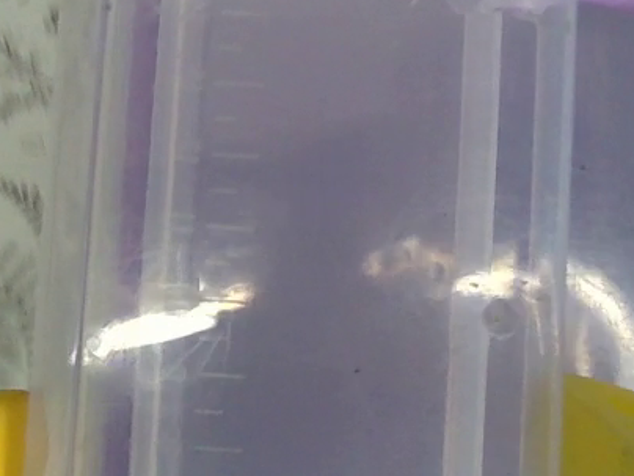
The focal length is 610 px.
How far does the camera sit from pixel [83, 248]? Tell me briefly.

19.6 centimeters, roughly.

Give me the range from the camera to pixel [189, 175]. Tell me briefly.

Roughly 19.3 centimeters.

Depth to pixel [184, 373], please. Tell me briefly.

Roughly 19.3 centimeters from the viewpoint.

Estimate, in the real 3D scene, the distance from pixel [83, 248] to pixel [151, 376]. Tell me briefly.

4.7 centimeters

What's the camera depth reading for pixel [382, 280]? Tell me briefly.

Roughly 19.6 centimeters.

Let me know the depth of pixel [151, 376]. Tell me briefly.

19.3 centimeters or so.

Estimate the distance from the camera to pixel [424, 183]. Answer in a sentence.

It's roughly 19.7 centimeters from the lens.

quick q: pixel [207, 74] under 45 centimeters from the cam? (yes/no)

yes

